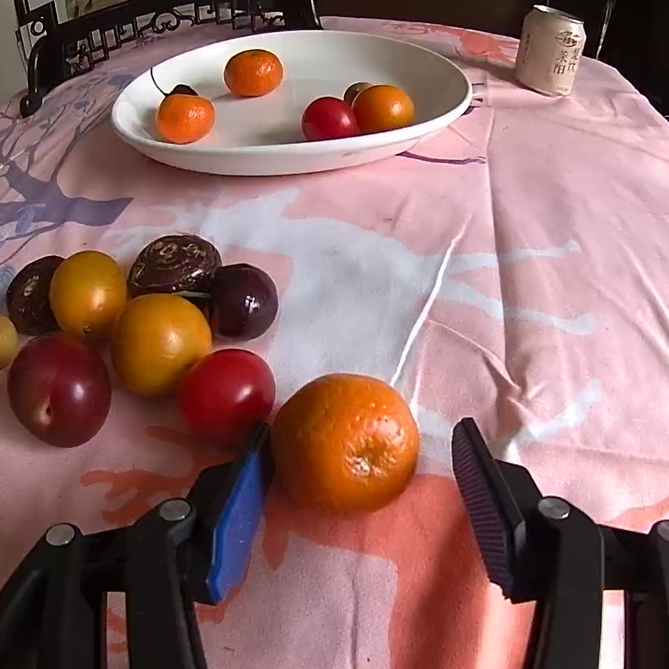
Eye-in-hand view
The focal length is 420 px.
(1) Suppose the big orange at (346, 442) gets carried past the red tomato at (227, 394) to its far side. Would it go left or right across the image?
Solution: left
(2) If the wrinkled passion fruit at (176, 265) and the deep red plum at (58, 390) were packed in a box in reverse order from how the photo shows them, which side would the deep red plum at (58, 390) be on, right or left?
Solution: right
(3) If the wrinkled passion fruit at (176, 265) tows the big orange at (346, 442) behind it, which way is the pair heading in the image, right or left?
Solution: left
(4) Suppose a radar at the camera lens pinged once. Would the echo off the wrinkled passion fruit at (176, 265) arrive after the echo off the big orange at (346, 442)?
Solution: yes
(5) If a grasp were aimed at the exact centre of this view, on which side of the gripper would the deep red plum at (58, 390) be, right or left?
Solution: left
